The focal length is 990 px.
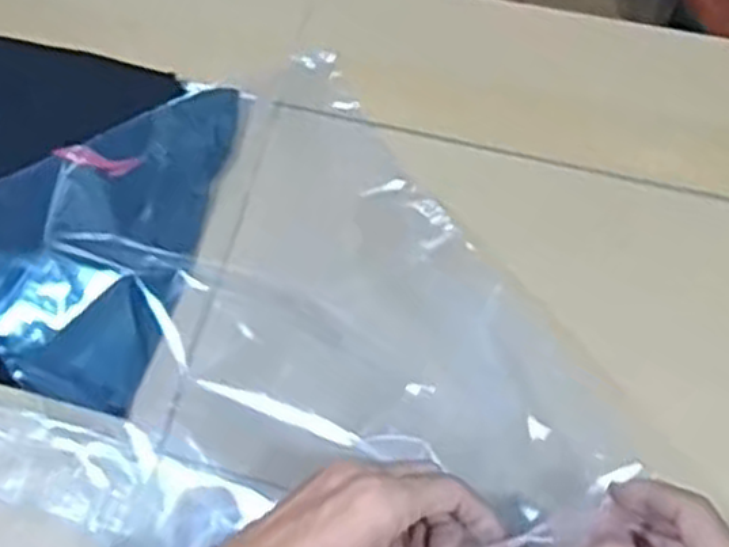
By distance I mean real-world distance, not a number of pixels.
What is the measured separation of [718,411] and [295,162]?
12.11 inches

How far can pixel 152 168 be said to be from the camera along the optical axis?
25.84 inches

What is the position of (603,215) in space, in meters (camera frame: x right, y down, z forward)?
(0.150, -0.039, 0.641)

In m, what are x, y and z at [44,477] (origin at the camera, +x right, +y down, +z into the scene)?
(-0.196, 0.122, 0.599)

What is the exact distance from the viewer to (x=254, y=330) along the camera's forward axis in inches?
24.26

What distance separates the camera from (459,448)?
564mm

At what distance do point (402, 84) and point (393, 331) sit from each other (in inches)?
9.25

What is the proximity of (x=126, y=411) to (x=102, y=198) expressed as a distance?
0.458 ft

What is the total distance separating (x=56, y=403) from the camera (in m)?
0.613

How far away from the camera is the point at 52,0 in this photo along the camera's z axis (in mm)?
760

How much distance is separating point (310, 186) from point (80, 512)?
0.251m

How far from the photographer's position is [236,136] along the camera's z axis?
678 millimetres

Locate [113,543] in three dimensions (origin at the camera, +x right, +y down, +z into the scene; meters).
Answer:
(-0.147, 0.155, 0.578)

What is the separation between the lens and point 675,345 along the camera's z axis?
2.039ft

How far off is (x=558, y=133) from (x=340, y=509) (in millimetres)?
383

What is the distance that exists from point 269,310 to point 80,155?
168mm

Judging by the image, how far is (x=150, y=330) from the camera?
607 millimetres

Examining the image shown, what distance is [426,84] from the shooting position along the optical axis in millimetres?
755
